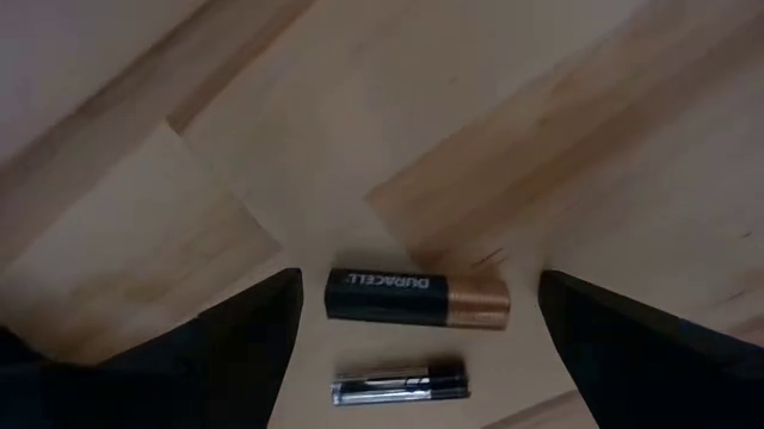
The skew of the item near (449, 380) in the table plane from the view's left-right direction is 12°.
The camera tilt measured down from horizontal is 67°.
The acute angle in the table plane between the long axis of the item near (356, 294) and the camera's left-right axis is 4°.
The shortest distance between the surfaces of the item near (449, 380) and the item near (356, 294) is 0.020 m.
